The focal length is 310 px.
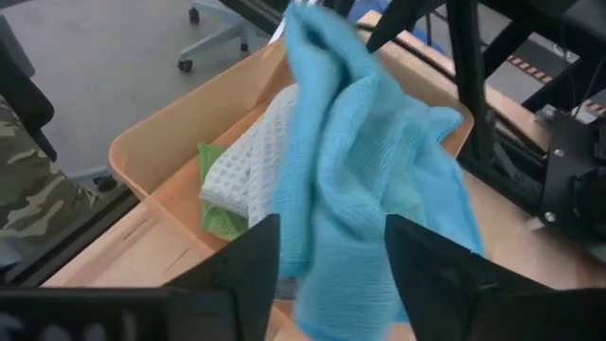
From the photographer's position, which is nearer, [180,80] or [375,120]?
[375,120]

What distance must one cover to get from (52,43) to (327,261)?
1.674 m

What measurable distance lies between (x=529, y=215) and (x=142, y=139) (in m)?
0.388

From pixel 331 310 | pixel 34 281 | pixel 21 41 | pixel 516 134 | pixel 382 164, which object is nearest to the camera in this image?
pixel 331 310

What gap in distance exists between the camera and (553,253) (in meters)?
0.319

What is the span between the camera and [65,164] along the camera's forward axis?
1044 mm

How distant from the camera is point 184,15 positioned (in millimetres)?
1558

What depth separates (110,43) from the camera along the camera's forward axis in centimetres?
135.3

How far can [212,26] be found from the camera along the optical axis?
1.563 metres

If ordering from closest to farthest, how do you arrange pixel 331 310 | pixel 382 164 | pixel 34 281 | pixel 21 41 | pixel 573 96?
pixel 331 310 → pixel 382 164 → pixel 34 281 → pixel 573 96 → pixel 21 41

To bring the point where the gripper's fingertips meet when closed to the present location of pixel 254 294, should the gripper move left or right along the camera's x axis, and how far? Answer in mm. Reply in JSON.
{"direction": "left", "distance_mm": 22}

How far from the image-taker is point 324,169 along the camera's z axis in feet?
0.457

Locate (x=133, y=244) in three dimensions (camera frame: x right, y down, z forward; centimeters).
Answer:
(-12.4, 5.3, 22.2)

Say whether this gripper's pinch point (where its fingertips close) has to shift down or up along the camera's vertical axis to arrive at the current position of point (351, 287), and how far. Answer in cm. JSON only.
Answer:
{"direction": "down", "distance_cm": 3.1}

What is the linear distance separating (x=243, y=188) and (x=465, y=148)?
255mm

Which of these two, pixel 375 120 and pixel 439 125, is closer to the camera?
pixel 375 120

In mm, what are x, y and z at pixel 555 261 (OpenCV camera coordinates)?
(260, 93, 315)

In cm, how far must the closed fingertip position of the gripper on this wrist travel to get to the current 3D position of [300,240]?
3.0

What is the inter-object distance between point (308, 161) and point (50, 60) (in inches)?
61.89

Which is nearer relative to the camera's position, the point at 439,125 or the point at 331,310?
the point at 331,310

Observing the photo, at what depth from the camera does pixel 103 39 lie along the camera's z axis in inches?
53.30

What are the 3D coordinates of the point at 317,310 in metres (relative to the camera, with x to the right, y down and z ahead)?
(0.006, 0.060, 0.133)

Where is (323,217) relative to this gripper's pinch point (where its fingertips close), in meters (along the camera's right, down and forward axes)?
(-0.002, 0.002, 0.028)

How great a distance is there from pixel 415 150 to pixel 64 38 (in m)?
1.668

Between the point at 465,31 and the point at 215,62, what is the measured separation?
1.370 meters

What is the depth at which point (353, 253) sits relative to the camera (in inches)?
5.21

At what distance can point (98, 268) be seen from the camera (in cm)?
20.9
